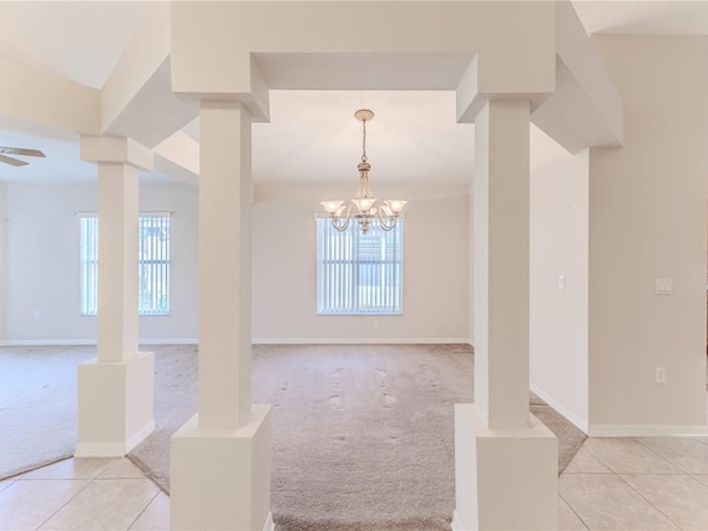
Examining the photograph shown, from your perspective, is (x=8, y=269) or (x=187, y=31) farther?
(x=8, y=269)

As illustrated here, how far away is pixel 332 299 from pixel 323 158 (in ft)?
7.69

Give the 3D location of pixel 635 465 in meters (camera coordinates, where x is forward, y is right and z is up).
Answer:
(2.35, 1.90, -1.36)

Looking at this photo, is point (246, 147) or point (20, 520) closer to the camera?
point (246, 147)

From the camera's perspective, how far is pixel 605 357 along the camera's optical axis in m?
2.78

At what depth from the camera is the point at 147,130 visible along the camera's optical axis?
2.61 metres

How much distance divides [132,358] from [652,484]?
3.65 meters

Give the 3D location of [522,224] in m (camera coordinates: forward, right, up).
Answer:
(1.57, 0.76, 0.18)

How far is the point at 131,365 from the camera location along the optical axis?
2.70 metres

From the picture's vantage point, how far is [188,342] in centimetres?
611

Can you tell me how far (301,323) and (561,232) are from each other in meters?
4.17

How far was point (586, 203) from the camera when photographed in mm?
2809

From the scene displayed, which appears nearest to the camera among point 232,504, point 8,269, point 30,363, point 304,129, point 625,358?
point 232,504

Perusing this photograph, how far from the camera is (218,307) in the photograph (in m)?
1.58

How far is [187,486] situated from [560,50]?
101 inches

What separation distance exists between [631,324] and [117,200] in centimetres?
412

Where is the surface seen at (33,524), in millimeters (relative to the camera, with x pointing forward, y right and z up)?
(1933, -1698, -1370)

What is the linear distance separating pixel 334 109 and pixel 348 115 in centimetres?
19

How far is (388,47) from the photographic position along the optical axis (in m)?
1.53

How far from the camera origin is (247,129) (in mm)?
1698

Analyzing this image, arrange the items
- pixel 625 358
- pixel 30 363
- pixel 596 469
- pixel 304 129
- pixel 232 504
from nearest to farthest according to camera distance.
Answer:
1. pixel 232 504
2. pixel 596 469
3. pixel 625 358
4. pixel 304 129
5. pixel 30 363

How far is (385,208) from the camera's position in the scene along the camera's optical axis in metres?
3.85

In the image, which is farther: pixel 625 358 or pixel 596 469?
pixel 625 358
